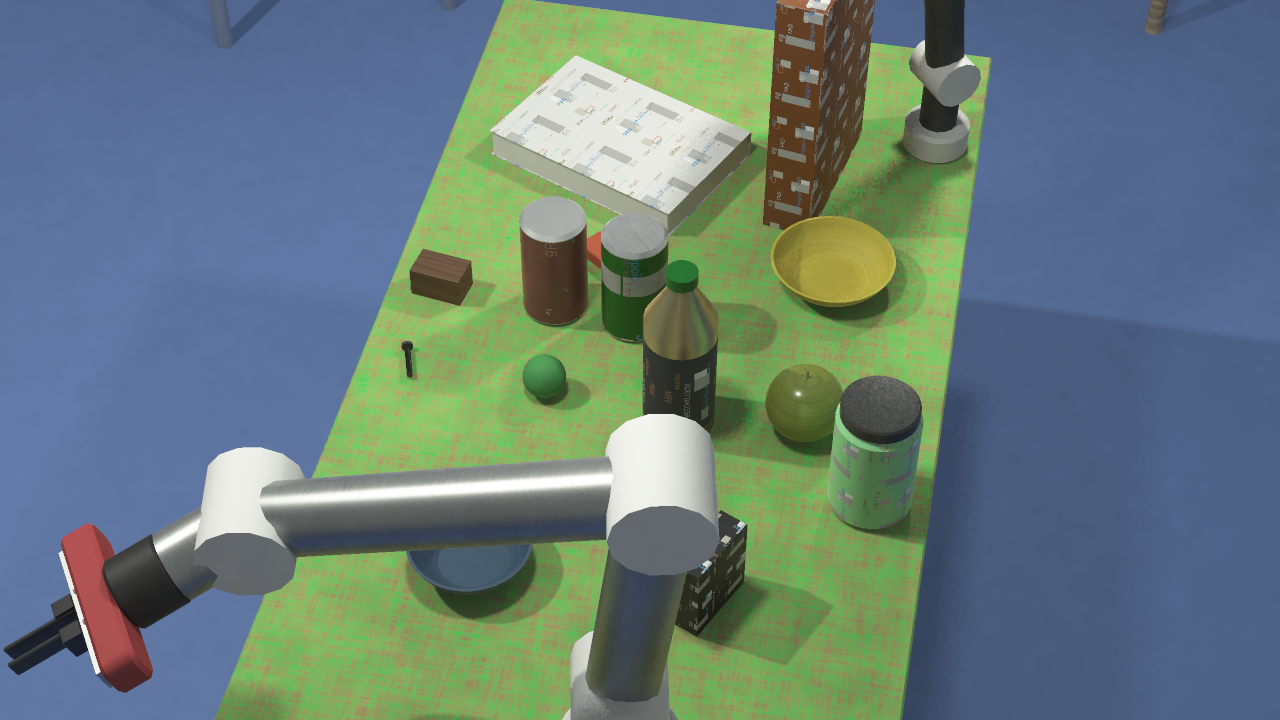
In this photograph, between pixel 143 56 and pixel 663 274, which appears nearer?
pixel 663 274

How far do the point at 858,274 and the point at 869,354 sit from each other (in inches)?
4.35

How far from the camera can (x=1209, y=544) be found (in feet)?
9.11

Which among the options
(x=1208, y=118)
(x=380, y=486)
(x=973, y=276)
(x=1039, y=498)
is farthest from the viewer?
(x=1208, y=118)

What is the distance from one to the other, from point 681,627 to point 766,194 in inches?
21.12

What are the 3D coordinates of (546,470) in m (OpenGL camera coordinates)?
(-0.068, -0.081, -1.542)

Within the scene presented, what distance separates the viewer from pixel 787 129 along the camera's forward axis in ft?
6.99

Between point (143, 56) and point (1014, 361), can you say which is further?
point (143, 56)

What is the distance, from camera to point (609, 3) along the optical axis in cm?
357.8

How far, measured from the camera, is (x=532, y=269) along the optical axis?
208.0 cm

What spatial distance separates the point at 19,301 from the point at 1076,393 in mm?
1531

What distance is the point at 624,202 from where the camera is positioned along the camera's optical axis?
2.23 m

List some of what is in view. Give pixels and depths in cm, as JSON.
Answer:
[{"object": "ball", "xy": [544, 376], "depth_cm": 203.2}, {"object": "book", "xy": [620, 143], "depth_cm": 227.4}]

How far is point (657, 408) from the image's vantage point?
199.4cm

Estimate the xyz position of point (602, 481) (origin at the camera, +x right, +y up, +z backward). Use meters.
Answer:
(-0.027, -0.087, -1.515)

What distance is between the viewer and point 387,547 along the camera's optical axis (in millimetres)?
1600

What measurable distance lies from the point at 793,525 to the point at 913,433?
0.510ft

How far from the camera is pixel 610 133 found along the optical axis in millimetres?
2285
